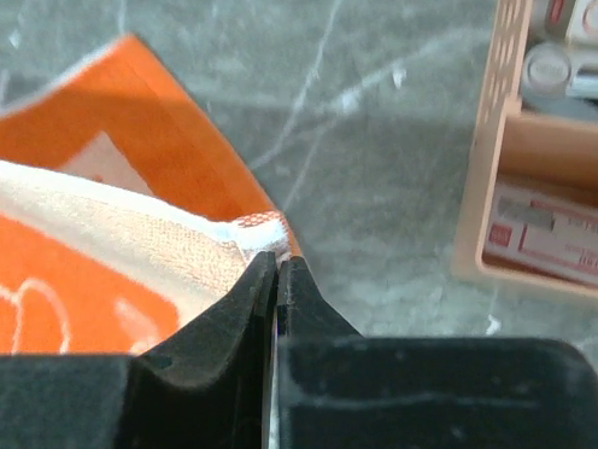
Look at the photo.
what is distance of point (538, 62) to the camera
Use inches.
~10.1 inches
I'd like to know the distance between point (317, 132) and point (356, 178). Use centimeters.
~3.6 centimeters
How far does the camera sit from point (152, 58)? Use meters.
~0.329 meters
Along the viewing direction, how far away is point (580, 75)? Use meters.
~0.258 meters
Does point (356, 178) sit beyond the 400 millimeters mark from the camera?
no
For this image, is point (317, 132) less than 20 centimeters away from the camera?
no
